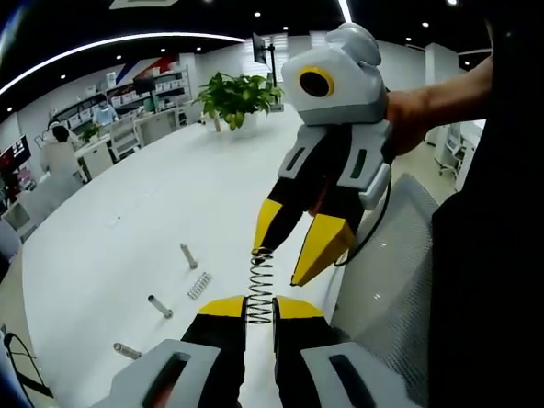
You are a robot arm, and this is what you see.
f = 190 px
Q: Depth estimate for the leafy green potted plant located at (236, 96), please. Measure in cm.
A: Looks like 71.1 centimeters.
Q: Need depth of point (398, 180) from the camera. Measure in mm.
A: About 284 millimeters from the camera.
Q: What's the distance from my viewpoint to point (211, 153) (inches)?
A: About 29.5 inches from the camera.
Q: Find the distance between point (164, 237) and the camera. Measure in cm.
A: Roughly 37.9 centimeters.
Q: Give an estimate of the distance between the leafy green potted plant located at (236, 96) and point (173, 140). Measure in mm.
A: Straight line: 558 millimeters.
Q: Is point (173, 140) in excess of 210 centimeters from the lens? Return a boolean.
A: False
